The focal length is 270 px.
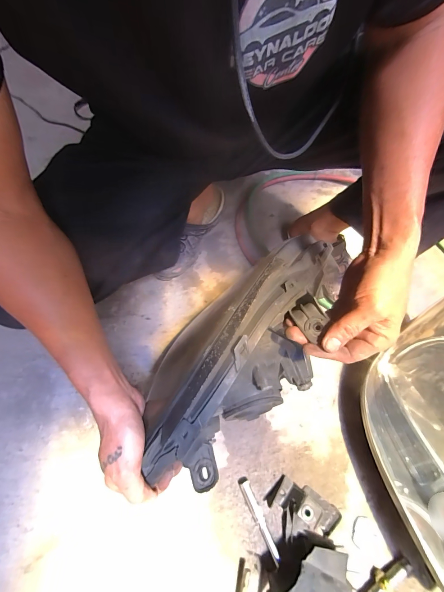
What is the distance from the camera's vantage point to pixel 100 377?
0.965 feet

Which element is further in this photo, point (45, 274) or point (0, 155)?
point (45, 274)

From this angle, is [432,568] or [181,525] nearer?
[432,568]

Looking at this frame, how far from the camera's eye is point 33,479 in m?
0.47

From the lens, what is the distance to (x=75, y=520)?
0.45m

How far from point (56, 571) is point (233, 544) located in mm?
278

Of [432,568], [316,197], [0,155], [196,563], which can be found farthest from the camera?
[316,197]

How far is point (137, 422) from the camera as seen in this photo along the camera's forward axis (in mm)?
297

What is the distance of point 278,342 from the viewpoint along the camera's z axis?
0.35 meters

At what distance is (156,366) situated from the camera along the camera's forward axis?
21.93 inches

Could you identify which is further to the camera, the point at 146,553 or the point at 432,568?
the point at 146,553

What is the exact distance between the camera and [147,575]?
428 millimetres

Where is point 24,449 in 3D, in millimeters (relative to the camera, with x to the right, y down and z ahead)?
(-358, 278, 486)

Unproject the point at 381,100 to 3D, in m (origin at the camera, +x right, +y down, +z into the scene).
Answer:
(0.169, -0.207, 0.285)

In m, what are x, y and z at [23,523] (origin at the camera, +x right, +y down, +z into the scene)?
(-0.327, 0.373, 0.441)

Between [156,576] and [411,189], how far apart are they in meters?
0.65

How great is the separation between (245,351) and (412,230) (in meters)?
0.21

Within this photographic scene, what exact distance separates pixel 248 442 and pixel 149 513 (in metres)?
0.21

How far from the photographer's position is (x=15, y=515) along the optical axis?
0.45 m

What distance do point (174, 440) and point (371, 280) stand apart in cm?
26.2

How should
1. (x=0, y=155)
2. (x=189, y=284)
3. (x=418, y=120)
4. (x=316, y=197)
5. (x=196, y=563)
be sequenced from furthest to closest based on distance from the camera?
1. (x=316, y=197)
2. (x=189, y=284)
3. (x=196, y=563)
4. (x=418, y=120)
5. (x=0, y=155)

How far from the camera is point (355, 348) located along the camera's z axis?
28.1 centimetres

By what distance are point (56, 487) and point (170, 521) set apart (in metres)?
0.21
